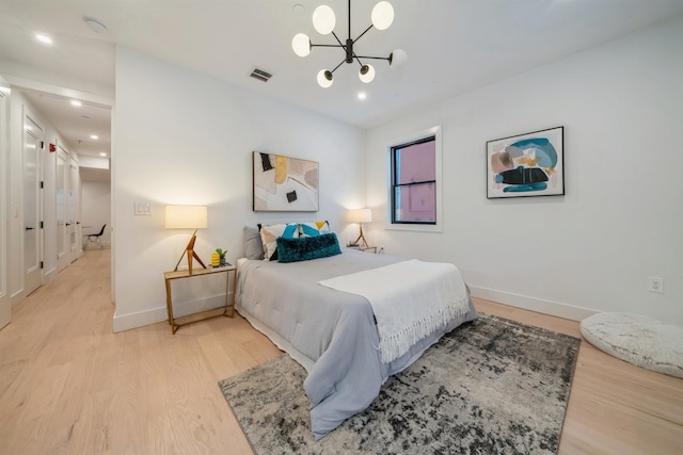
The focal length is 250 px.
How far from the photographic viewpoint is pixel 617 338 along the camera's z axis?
1.91 meters

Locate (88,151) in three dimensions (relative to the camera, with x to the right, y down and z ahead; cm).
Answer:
(-630, -188, 614)

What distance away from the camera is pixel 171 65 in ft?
8.41

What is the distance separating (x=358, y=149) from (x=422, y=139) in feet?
3.71

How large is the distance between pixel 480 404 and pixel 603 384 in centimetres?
91

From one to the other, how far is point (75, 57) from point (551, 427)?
470 cm

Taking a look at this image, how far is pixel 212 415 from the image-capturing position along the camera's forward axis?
135 centimetres

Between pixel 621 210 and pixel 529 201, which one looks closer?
pixel 621 210

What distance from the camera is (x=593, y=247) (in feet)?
7.91

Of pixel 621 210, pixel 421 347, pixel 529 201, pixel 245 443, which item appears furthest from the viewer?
pixel 529 201

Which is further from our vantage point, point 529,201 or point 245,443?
point 529,201

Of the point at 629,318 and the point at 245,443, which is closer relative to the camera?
the point at 245,443

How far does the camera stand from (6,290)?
2.36 m

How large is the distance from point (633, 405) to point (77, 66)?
529 cm

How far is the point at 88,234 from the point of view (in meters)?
7.59

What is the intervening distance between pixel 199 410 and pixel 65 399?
837mm

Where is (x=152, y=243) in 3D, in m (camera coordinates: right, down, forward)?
(-1.91, 0.16, 2.48)

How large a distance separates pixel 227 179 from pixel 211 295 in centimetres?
136

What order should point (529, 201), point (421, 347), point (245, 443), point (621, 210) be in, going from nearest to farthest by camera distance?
point (245, 443) < point (421, 347) < point (621, 210) < point (529, 201)

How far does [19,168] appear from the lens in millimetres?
2824

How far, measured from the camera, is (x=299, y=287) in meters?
1.87

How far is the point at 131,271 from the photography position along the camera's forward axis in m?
2.39

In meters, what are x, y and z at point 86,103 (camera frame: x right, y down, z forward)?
(-2.90, -1.41, 2.81)
